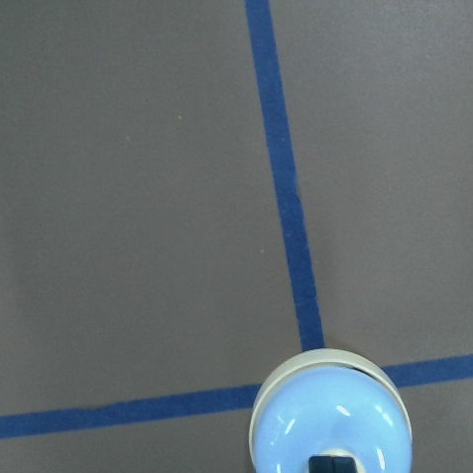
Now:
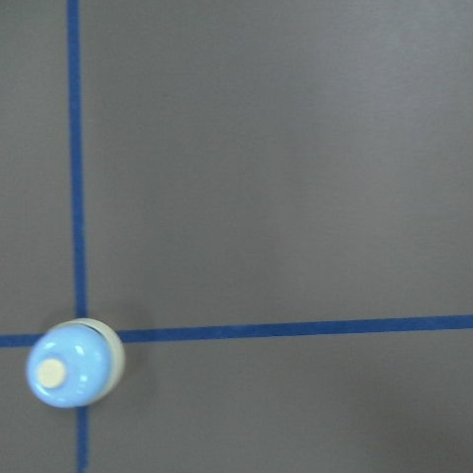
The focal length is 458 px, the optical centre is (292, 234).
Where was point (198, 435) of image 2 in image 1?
out of view
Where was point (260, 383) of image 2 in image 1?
out of view
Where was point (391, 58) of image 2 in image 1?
out of view
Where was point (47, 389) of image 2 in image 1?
out of view
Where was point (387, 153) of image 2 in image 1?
out of view
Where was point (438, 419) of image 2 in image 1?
out of view
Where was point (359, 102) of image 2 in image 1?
out of view
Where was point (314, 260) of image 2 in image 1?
out of view
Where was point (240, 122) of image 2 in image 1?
out of view
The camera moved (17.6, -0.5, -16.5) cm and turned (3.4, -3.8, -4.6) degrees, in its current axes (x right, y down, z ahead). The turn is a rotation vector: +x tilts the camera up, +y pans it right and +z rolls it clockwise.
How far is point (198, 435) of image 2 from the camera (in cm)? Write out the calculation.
Same point in image 1: out of view, so can't triangulate
Depth by eye ≈ 34.7 cm
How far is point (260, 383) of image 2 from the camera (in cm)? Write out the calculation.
Same point in image 1: out of view, so can't triangulate
Depth by eye ≈ 34.3 cm
